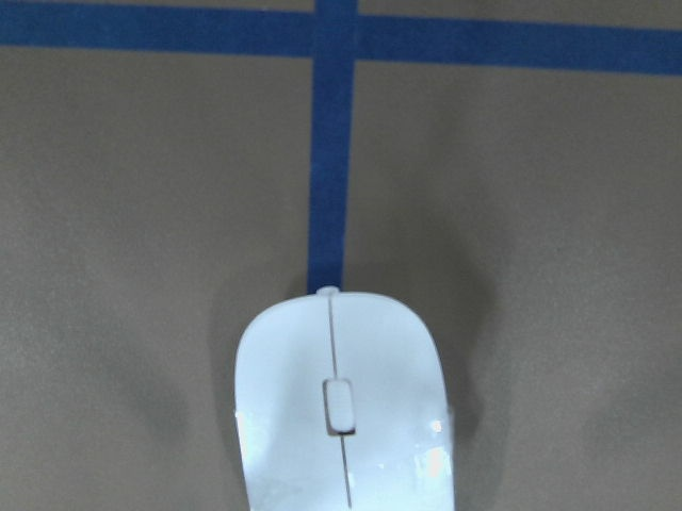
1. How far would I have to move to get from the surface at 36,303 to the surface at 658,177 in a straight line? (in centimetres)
17.4 cm.
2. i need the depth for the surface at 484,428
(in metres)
0.157 m.
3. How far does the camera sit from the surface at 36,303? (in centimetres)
14.3 cm.
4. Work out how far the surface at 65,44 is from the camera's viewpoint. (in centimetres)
11.8 cm.
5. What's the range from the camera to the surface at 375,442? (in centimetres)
12.9 cm.
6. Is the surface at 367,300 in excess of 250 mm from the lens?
No.
